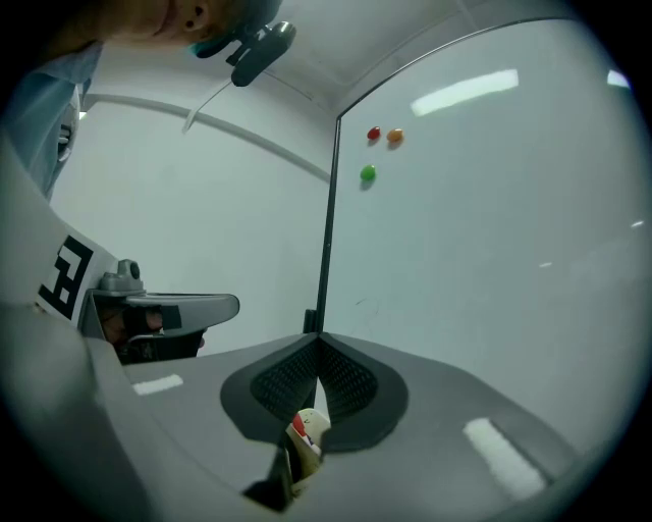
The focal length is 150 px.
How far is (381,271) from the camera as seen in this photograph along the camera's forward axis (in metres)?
0.179

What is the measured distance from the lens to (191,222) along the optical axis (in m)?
0.601

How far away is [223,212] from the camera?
2.318 ft

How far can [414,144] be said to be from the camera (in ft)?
0.568

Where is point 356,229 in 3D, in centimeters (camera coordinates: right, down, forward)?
(4.5, -4.5, 22.8)

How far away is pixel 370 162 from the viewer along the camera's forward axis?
0.235 metres

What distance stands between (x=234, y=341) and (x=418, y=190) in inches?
34.30

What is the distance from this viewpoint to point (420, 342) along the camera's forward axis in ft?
0.410

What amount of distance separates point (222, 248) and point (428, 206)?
32.48 inches

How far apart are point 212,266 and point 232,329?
0.320 meters

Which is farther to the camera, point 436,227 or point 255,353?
point 436,227

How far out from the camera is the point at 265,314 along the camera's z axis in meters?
0.750

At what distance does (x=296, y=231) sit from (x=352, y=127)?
711 millimetres

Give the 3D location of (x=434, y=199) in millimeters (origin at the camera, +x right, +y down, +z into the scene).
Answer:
(120, -67, 143)

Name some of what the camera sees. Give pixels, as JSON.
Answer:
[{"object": "cream box", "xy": [306, 433]}]

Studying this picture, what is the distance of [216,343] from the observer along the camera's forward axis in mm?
580

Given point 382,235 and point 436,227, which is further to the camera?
point 382,235

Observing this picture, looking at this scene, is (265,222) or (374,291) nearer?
(374,291)
